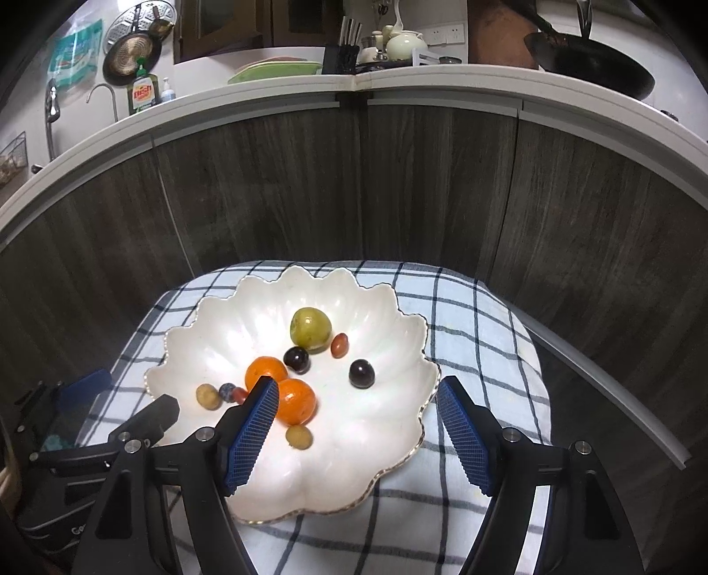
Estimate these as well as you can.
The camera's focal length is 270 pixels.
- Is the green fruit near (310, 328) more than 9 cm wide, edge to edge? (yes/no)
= No
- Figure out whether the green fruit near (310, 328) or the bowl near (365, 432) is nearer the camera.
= bowl
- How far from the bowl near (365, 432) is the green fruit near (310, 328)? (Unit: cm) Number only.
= 12.2
